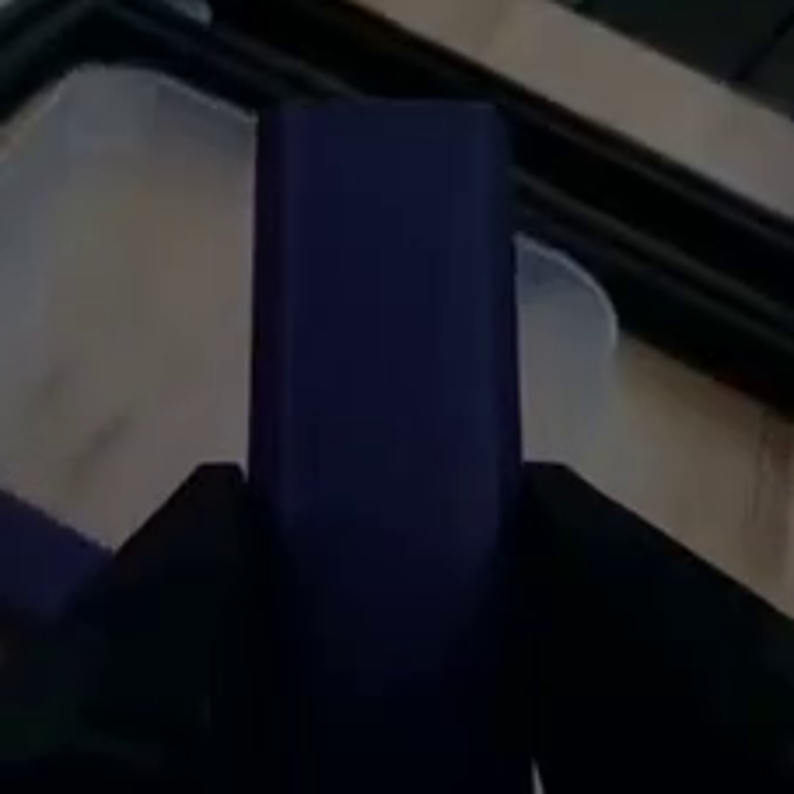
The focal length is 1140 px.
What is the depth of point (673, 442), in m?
0.310
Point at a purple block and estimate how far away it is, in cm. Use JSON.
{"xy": [376, 390], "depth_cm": 9.3}
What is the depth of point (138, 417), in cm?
25.1
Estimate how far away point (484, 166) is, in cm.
9.9
